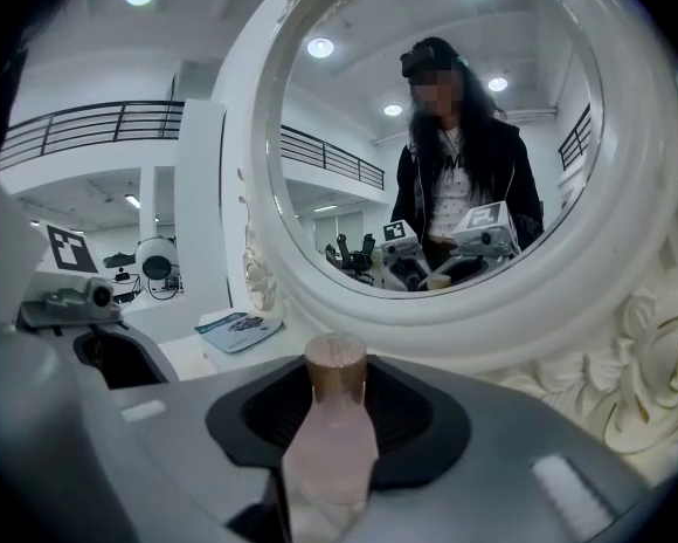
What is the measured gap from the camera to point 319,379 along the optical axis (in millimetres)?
90

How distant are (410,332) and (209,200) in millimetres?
1084

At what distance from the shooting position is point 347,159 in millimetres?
4328

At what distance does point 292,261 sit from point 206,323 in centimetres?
26.0

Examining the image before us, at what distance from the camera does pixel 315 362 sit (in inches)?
3.55

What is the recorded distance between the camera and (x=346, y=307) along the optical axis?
6.49 inches

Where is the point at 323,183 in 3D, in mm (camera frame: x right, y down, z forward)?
(-387, -2164, 4041)

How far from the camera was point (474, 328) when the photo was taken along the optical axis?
8.9 cm

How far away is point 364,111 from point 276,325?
5.236m

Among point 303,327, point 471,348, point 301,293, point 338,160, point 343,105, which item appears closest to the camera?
point 471,348

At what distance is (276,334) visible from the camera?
0.925ft

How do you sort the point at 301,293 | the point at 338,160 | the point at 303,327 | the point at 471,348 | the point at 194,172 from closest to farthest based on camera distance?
the point at 471,348, the point at 301,293, the point at 303,327, the point at 194,172, the point at 338,160

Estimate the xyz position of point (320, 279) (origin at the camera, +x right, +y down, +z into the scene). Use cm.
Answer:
(-2.2, 0.9, 21.1)

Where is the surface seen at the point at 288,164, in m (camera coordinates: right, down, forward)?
(-1.082, -2.272, 3.330)

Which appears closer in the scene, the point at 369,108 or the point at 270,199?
the point at 270,199

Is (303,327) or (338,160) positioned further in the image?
(338,160)

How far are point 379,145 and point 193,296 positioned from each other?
5.934 meters

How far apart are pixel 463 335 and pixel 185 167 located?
46.71 inches

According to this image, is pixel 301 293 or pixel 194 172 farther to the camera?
pixel 194 172

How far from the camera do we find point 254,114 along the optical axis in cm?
25.6

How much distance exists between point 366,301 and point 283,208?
0.706 ft

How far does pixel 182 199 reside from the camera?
0.685 metres

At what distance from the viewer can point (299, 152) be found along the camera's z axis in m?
3.426
